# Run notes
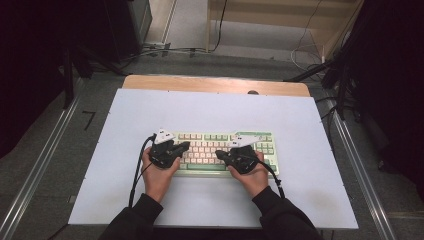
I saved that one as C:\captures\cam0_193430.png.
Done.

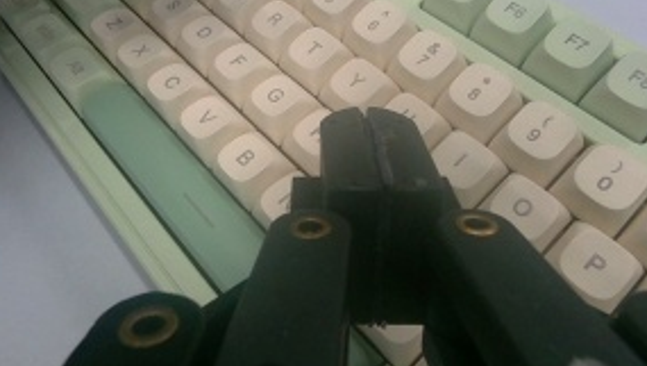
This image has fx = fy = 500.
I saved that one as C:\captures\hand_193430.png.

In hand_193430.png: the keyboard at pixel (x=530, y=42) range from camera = 5.4 inches
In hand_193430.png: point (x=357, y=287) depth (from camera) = 3.1 inches
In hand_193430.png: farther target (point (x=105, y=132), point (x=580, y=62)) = point (x=105, y=132)
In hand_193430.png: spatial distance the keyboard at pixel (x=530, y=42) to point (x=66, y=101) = 5.7 inches
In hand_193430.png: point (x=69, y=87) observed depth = 6.2 inches
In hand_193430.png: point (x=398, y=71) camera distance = 5.5 inches
